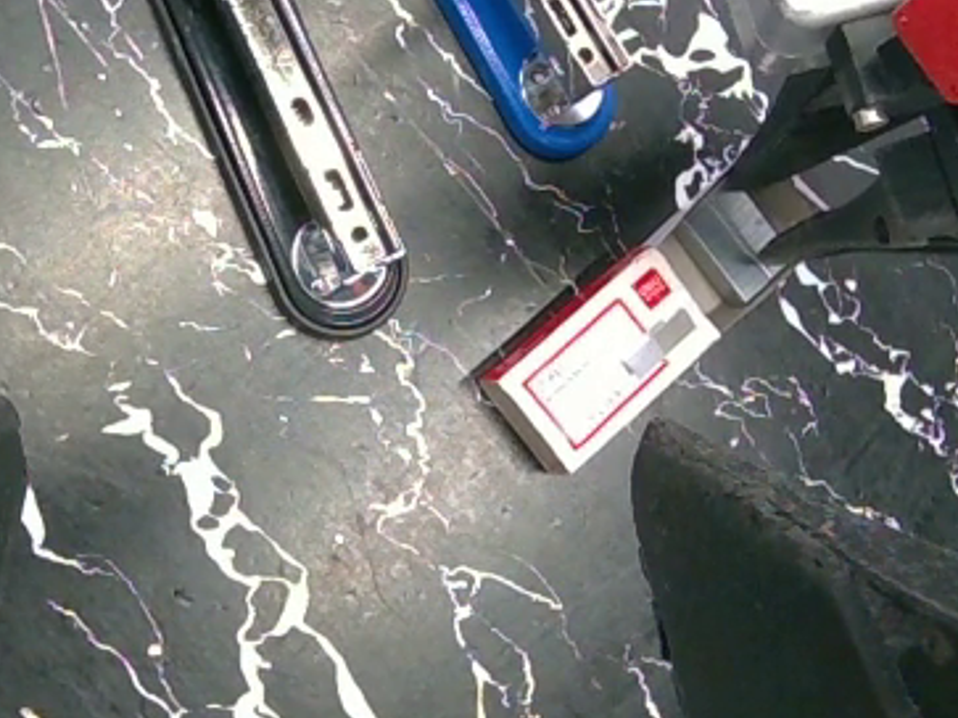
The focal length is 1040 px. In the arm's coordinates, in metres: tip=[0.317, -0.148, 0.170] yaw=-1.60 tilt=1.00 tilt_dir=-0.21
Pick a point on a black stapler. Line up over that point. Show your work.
Black stapler: pixel (236, 43)
Spot straight below the gripper: (188, 435)
Error right in the image ~ 0.008 m
Error up in the image ~ 0.108 m
Image right, in the arm's axes = (cos(yaw), sin(yaw)) = (cos(-1.60), sin(-1.60)) = (-0.029, -1.000)
Image up, in the arm's axes = (-sin(yaw), cos(yaw)) = (1.000, -0.029)
Move = error right * image right + error up * image up = 0.008 * (-0.029, -1.000) + 0.108 * (1.000, -0.029) = (0.108, -0.011) m
Target = tip + move = (0.317, -0.148) + (0.108, -0.011) = (0.425, -0.159) m
Distance to move = sqrt(0.108**2 + (-0.011)**2) = 0.109 m
Lined up to begin with (within 0.02 m)? 0.109 >= 0.02, so no
